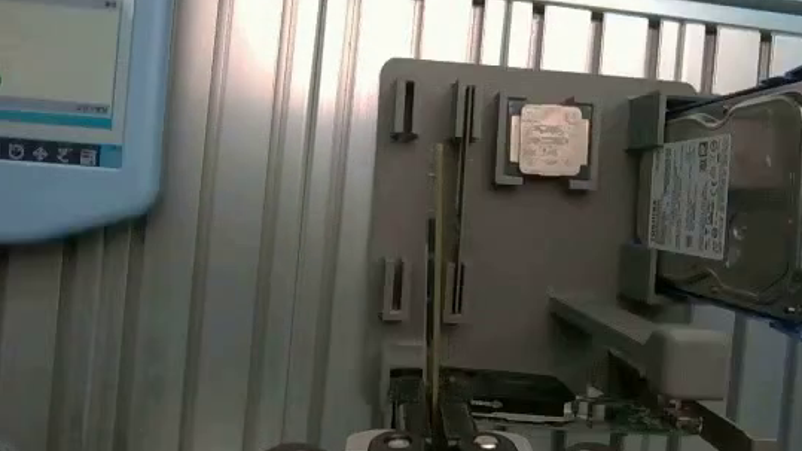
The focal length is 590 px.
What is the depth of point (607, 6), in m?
0.384
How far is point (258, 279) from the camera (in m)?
0.363
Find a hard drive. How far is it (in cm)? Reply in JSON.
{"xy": [753, 206], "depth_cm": 26.3}
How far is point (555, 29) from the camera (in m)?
0.381
